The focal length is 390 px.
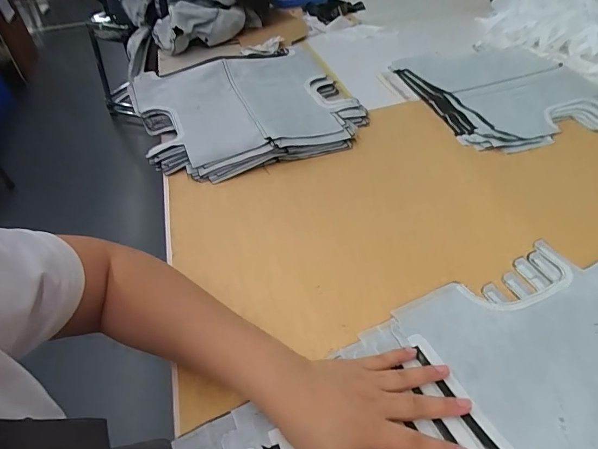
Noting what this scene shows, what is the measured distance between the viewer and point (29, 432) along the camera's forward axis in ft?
0.752

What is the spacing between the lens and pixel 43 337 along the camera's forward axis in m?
0.303

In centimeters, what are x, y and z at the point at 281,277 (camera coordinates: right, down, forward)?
(-3.2, 9.3, 69.6)

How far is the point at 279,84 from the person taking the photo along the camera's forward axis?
2.546ft

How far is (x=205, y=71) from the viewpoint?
0.754 m

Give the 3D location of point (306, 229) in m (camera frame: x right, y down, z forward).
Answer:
(0.013, 0.009, 0.678)

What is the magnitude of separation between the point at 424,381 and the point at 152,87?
708 millimetres

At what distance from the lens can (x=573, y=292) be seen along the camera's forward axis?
0.427 meters

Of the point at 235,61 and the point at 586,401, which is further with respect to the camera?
the point at 235,61

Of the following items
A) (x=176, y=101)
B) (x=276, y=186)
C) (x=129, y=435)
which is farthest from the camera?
(x=176, y=101)

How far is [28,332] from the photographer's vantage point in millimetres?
280

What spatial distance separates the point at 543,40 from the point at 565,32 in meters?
0.045

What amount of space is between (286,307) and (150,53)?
0.896 metres

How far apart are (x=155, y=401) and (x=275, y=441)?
21.6 centimetres

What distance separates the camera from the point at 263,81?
2.578 feet

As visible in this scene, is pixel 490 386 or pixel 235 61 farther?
pixel 235 61

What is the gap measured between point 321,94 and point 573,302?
56.4cm

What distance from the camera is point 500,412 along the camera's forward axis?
0.338 metres

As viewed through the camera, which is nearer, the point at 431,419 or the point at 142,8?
the point at 431,419

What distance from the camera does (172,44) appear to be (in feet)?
3.264

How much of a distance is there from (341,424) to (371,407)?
33 mm

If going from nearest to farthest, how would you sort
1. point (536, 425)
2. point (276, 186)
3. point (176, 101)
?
point (536, 425), point (276, 186), point (176, 101)

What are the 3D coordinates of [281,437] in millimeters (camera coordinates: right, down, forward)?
(-15, 178, 331)
